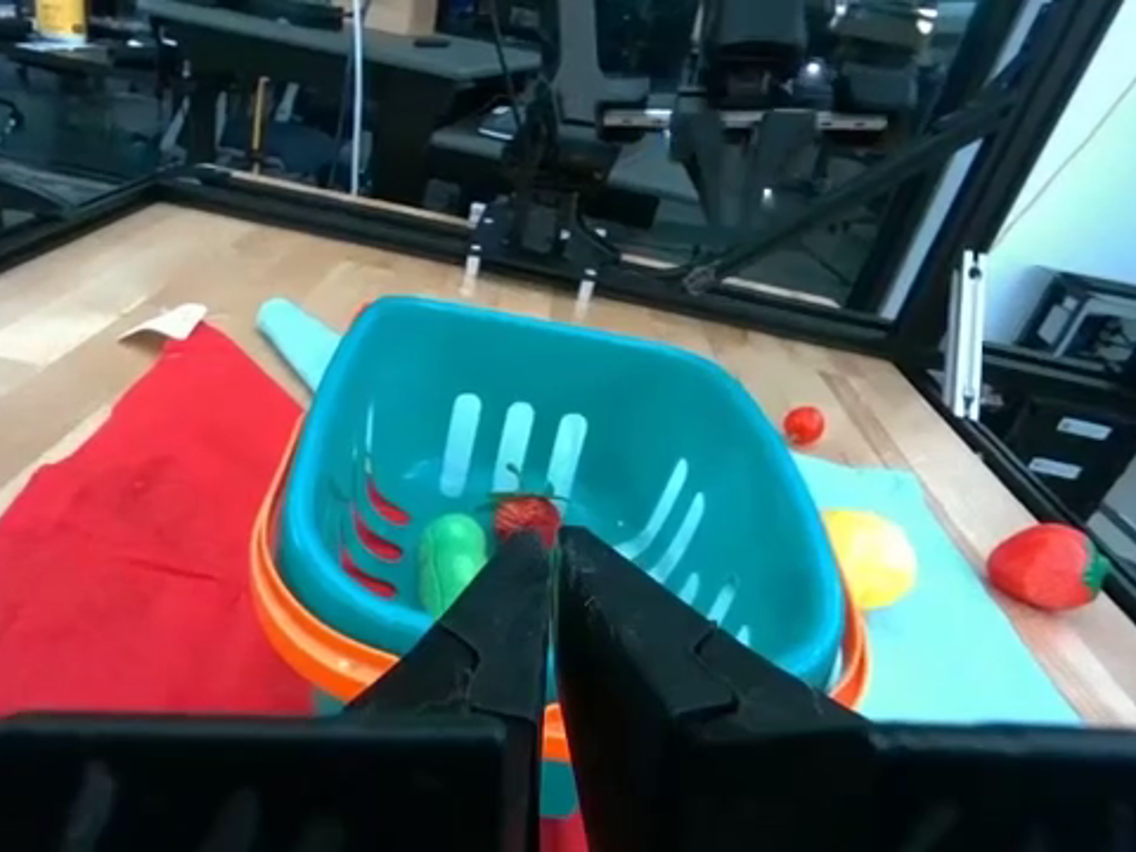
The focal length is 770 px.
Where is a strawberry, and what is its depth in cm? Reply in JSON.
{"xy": [1049, 569], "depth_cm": 38.0}
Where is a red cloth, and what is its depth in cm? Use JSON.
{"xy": [86, 611], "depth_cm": 27.1}
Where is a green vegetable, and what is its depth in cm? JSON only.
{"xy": [455, 545], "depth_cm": 29.8}
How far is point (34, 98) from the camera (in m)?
3.392
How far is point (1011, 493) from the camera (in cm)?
51.4
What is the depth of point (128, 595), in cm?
28.2
